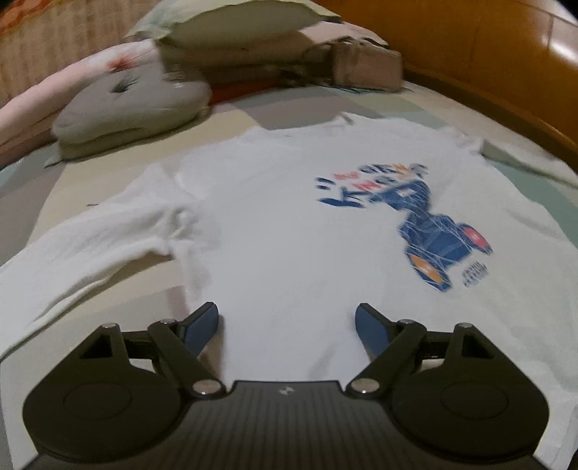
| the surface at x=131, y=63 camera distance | 460 millimeters |
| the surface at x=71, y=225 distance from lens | 217 millimeters |
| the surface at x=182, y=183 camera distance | 268 millimeters |
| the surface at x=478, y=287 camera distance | 165 millimeters |
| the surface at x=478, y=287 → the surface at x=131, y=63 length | 760 millimeters |
